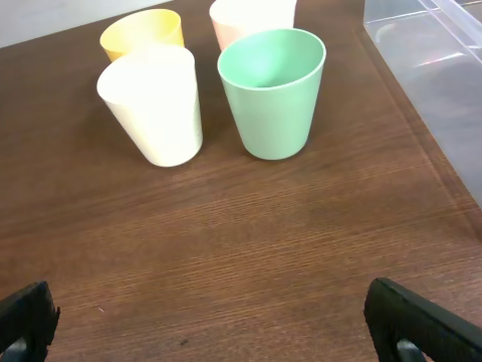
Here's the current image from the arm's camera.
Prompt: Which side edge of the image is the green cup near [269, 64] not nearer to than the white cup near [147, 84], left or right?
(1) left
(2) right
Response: (1)

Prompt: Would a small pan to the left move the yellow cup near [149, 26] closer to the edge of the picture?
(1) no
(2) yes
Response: (1)

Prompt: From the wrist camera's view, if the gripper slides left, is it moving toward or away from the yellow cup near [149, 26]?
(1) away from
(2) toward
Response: (2)

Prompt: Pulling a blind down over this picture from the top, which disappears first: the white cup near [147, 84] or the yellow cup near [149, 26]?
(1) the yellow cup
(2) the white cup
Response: (1)

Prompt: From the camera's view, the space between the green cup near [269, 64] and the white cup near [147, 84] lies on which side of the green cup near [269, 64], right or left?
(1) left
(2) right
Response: (1)

